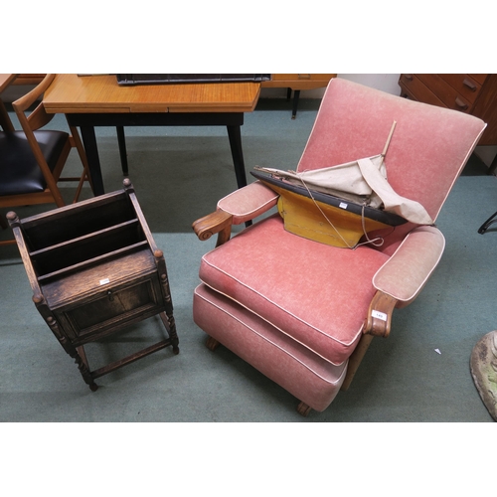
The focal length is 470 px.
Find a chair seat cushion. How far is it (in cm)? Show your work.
Location: (297, 285)
Opposite edges: (210, 251), (365, 313)
Size in the image = √((365 - 210)² + (313 - 251)²) = 167 px
Actual size ≈ 55.3 cm
Depth = focal length · actual size / size in the image = 470 · 55.3 / 167 = 155.6 cm
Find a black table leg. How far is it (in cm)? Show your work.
Location: (92, 158)
Opposite edges: (85, 125), (99, 194)
Size in the image = √((99 - 85)² + (194 - 125)²) = 70 px
Actual size ≈ 29.7 cm
Depth = focal length · actual size / size in the image = 470 · 29.7 / 70 = 199.4 cm
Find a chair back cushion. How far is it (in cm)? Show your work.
Location: (410, 144)
Opposite edges: (316, 118), (467, 158)
Size in the image = √((467 - 316)² + (158 - 118)²) = 156 px
Actual size ≈ 54.8 cm
Depth = focal length · actual size / size in the image = 470 · 54.8 / 156 = 165.1 cm
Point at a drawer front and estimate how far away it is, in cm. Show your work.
Location: (111, 309)
Opposite edges: (63, 328), (161, 291)
Size in the image = √((161 - 63)² + (328 - 291)²) = 105 px
Actual size ≈ 34.8 cm
Depth = focal length · actual size / size in the image = 470 · 34.8 / 105 = 155.8 cm
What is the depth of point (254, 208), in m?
1.701
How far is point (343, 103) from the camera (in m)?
1.726
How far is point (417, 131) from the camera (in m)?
1.604
